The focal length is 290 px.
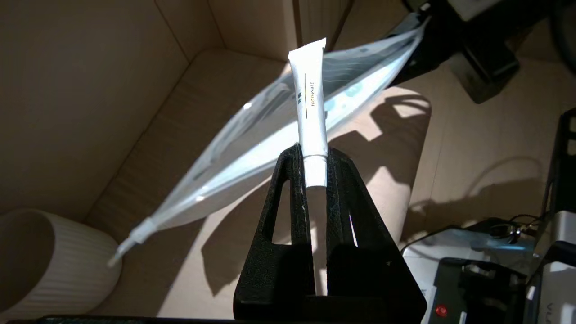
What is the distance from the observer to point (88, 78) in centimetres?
31.5

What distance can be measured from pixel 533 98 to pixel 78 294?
153.3cm

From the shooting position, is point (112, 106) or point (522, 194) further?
point (522, 194)

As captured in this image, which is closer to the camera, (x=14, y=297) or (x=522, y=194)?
(x=14, y=297)

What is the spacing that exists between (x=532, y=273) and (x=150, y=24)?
68.8 cm

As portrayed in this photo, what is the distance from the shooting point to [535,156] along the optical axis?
1057 millimetres

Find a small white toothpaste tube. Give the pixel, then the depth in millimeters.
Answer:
[311, 113], 123 millimeters

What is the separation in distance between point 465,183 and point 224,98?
0.998m

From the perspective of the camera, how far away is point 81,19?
29.0 centimetres

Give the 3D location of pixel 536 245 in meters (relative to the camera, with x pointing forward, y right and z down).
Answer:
(0.480, 0.425, 0.133)

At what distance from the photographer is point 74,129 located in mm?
317

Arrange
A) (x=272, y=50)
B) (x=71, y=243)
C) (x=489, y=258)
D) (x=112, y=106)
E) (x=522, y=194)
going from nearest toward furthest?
(x=71, y=243)
(x=112, y=106)
(x=272, y=50)
(x=489, y=258)
(x=522, y=194)

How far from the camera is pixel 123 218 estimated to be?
0.358 meters

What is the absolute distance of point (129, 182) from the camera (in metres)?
0.379

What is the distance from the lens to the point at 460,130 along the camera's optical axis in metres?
1.135

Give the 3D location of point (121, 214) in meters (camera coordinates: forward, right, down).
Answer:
(0.361, -0.202, 0.060)

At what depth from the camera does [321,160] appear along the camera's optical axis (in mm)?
118

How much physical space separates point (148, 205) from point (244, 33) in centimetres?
26.8
